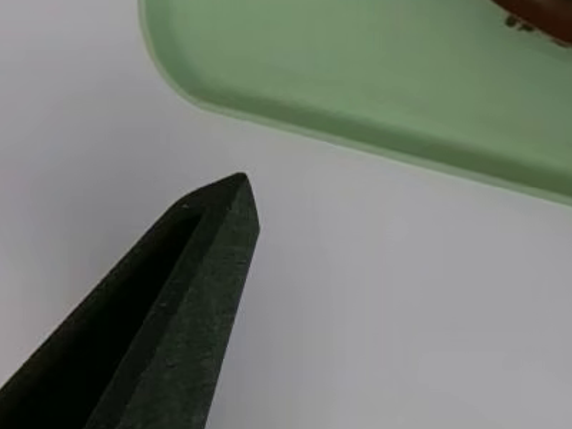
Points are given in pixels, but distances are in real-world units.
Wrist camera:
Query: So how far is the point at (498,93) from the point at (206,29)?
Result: 11.5 centimetres
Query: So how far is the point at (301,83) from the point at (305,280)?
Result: 7.2 centimetres
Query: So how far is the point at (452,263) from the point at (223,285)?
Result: 21.2 centimetres
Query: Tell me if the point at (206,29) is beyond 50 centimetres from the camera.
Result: nope
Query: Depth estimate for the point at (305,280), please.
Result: 35.2 centimetres
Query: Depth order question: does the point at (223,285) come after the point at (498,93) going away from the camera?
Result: nope
